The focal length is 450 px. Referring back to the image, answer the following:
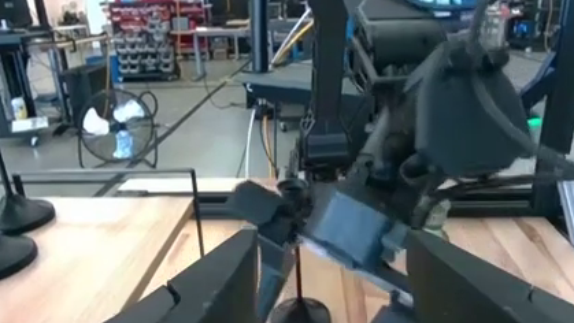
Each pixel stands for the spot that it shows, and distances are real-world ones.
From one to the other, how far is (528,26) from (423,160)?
5040 millimetres

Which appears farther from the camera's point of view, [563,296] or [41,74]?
[41,74]

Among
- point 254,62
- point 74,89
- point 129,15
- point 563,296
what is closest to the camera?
point 563,296

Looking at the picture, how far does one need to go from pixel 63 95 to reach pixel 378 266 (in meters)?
4.17

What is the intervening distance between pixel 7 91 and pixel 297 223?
4.13 metres

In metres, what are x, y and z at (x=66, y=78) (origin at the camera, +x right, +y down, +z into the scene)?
(-1.855, -0.697, 3.763)

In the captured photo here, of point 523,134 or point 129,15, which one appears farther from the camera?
point 129,15

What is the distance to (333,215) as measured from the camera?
25.9 cm

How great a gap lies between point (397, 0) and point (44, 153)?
12.239ft

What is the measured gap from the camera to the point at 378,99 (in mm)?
300

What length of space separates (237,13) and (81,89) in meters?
2.13

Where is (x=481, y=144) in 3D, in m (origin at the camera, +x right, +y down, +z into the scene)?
(0.103, -0.009, 0.232)

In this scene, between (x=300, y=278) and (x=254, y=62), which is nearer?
(x=300, y=278)

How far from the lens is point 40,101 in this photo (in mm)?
4053

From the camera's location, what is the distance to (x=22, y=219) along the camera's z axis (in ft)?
1.37

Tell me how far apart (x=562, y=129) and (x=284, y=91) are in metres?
0.63

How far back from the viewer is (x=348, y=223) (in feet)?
0.84

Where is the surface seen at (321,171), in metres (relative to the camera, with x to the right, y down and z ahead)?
(0.053, 0.016, 0.687)

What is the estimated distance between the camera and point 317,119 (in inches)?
25.62

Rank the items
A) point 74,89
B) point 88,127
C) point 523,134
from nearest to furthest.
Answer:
point 523,134
point 88,127
point 74,89

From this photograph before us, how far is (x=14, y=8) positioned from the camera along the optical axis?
3.66 metres

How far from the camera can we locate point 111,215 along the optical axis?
44.1 cm

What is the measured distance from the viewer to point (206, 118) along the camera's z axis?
4.37 m
